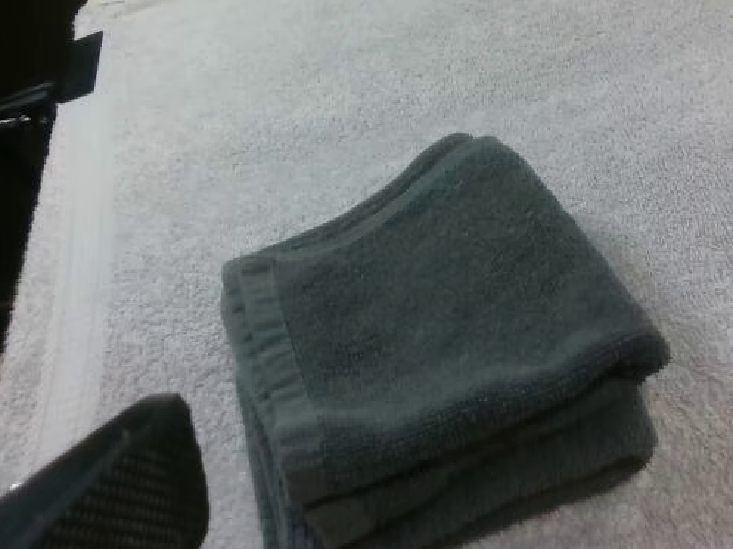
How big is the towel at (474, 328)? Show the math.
Actual size ≈ 15.1 cm
Endpoints: (247, 420), (611, 273)
Size in the image = √((611 - 247)² + (420 - 273)²) = 393 px
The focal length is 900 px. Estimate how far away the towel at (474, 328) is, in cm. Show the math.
Depth = focal length · actual size / size in the image = 900 · 15.1 / 393 = 34.6 cm
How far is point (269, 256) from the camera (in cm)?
39.3
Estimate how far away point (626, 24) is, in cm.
51.8
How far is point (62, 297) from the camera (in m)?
0.47
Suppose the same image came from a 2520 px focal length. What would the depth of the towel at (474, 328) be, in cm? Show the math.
Depth = focal length · actual size / size in the image = 2520 · 15.1 / 393 = 96.8 cm
